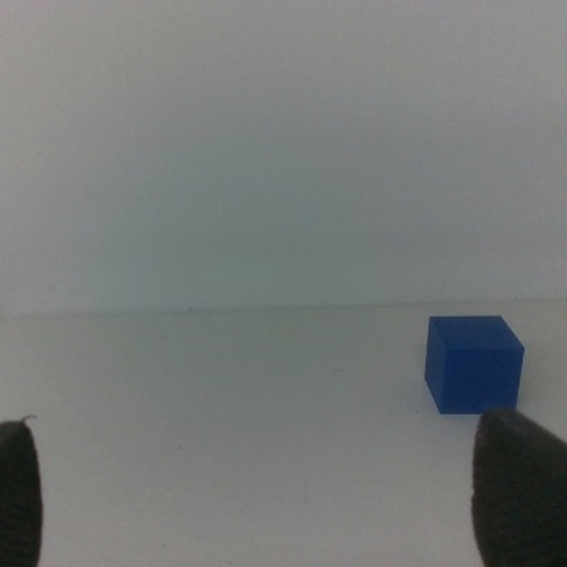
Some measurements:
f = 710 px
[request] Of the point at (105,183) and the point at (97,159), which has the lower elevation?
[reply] the point at (105,183)
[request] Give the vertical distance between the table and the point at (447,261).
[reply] 1.6 inches
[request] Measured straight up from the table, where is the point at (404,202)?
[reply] 3.8 inches
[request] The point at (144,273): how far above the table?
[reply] 1.5 inches
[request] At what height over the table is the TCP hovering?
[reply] 7.9 inches
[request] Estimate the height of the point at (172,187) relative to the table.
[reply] 4.6 inches
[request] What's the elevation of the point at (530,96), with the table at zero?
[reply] 7.2 inches
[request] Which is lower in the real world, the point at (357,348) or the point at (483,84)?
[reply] the point at (357,348)
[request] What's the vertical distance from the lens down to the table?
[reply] 10.9 inches
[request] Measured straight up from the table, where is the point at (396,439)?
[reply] 0.0 inches
